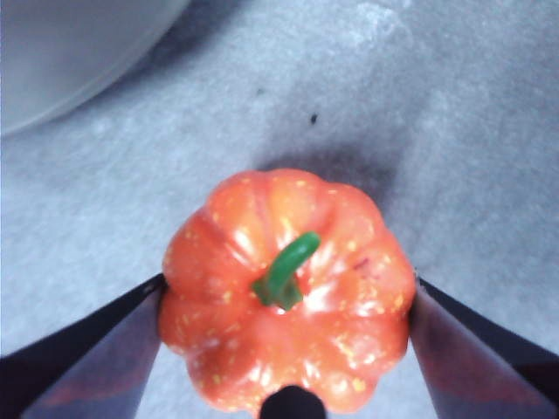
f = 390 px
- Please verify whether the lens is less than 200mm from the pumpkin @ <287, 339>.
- yes
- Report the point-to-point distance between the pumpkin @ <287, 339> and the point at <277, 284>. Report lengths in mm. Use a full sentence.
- The pumpkin @ <287, 339> and the point at <277, 284> are 14mm apart.
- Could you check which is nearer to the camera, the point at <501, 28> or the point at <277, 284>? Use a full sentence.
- Comparing the point at <501, 28> and the point at <277, 284>, the smaller distance from the camera belongs to the point at <277, 284>.
